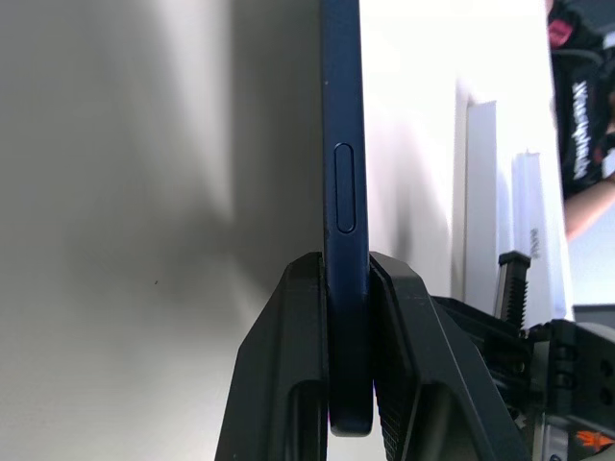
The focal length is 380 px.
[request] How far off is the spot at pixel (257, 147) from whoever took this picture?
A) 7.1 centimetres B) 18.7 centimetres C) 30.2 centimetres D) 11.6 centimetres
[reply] D
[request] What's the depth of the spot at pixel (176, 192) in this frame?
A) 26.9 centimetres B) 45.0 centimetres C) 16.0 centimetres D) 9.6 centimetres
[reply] D
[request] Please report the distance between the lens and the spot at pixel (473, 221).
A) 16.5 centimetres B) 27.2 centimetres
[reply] B
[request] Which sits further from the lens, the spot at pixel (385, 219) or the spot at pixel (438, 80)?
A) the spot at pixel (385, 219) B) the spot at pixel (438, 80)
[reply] B
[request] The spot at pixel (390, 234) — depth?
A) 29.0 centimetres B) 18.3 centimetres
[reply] B
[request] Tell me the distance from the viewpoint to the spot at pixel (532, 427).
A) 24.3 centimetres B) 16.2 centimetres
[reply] B
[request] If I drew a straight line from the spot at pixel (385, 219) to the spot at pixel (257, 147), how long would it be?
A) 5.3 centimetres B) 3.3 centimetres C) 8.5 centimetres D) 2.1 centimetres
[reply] C
